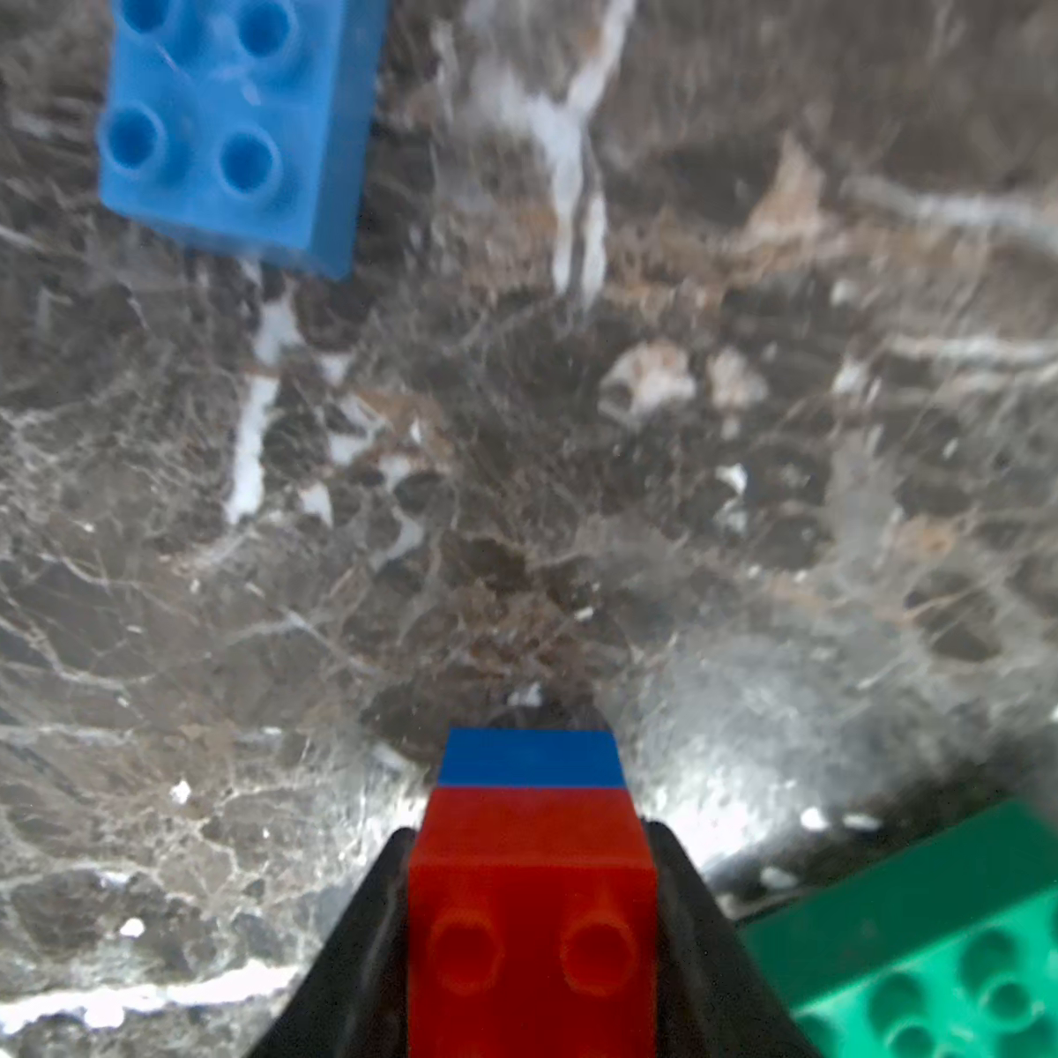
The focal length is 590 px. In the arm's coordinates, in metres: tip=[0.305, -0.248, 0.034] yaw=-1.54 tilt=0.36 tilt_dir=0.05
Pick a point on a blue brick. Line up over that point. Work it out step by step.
Blue brick: pixel (244, 82)
Where the gripper would land: (521, 849)
Offset right in the picture ≈ -0.039 m
Offset up in the picture ≈ 0.107 m
Picture right, in the arm's axes = (cos(yaw), sin(yaw)) = (cos(-1.54), sin(-1.54)) = (0.031, -1.000)
Picture up, in the arm's axes = (-sin(yaw), cos(yaw)) = (1.000, 0.031)
Move = offset right × picture right + offset up × picture up = -0.039 × (0.031, -1.000) + 0.107 × (1.000, 0.031) = (0.106, 0.042) m
New position = tip + move = (0.305, -0.248) + (0.106, 0.042) = (0.411, -0.206) m
Length of the move = √(0.106² + 0.042²) = 0.114 m
Lined up before the move (within 0.02 m)? 0.114 ≥ 0.02, so no
